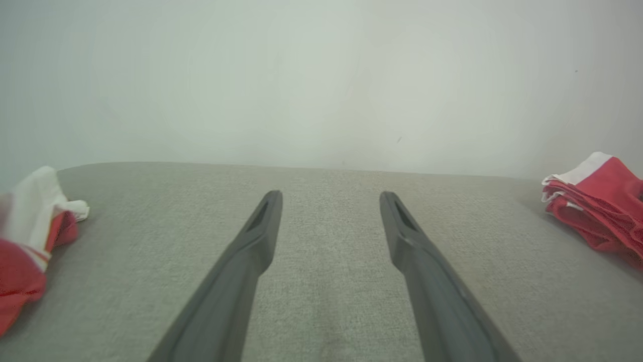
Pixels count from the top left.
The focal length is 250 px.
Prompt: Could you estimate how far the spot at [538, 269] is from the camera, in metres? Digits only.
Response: 0.22

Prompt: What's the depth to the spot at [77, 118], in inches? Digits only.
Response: 17

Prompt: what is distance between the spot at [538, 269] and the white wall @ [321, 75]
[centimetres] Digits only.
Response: 43

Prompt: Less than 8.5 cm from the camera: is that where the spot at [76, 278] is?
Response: no

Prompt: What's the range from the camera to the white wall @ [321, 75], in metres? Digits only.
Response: 0.46

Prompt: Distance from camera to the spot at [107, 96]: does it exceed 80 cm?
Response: no

